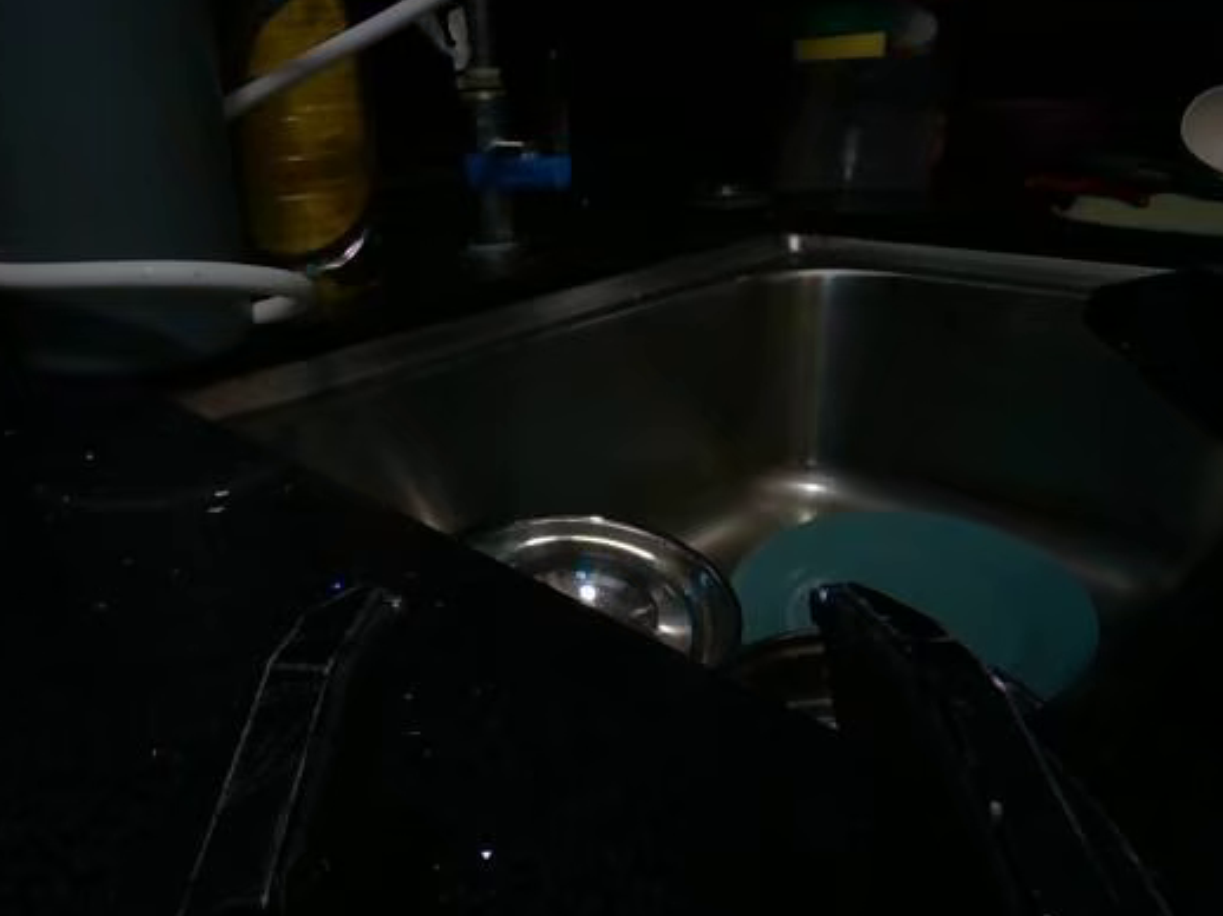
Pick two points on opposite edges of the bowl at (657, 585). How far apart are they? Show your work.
True span ≈ 14.2 cm
Edge pixels: (524, 519), (741, 628)
Span in the image = √((741 − 524)² + (628 − 519)²) = 243 px
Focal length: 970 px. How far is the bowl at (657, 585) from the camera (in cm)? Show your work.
Distance from the camera = focal length × true span / span in the image = 970 × 14.2 / 243 = 56.7 cm
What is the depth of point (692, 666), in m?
0.204
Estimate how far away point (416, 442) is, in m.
0.531
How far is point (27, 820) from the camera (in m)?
0.171
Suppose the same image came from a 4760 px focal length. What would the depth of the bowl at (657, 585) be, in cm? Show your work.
Distance from the camera = focal length × true span / span in the image = 4760 × 14.2 / 243 = 278.2 cm
